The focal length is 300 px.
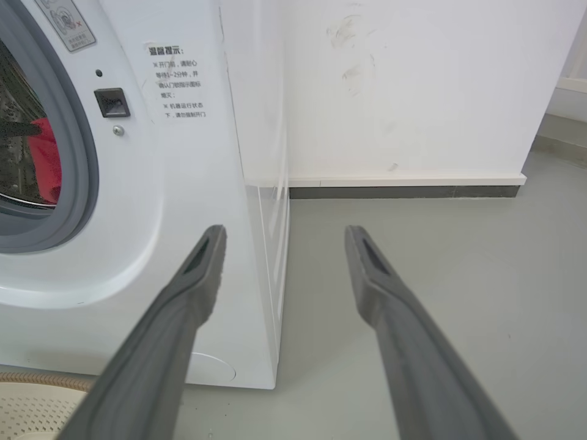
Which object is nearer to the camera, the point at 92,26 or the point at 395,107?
the point at 92,26

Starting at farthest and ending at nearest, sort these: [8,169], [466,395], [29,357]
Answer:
[8,169], [29,357], [466,395]

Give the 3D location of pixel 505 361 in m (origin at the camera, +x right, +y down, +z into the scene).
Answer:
(0.377, 0.252, 0.541)

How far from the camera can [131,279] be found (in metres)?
0.326

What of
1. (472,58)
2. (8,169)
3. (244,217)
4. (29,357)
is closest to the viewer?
(244,217)

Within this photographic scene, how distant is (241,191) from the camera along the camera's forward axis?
0.829 ft

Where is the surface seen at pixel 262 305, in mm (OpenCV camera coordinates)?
(-37, 99, 351)

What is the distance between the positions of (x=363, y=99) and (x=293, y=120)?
18.9 centimetres

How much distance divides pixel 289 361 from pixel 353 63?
2.247 feet

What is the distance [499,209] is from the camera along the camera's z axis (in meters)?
0.891

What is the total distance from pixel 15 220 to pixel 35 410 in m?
0.288

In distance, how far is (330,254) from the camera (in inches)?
30.48

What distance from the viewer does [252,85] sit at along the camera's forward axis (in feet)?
0.937

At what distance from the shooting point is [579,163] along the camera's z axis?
1082 millimetres

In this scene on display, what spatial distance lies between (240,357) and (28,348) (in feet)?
1.162

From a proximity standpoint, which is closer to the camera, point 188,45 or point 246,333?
point 188,45

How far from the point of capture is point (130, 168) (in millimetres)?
263

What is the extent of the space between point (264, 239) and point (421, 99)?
64.7 centimetres

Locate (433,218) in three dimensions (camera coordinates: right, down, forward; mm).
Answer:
(395, -5, 872)

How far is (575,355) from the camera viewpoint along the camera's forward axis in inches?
21.38

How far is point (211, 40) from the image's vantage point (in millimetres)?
183

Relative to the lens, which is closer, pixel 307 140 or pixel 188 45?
pixel 188 45

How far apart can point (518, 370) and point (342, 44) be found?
29.69 inches
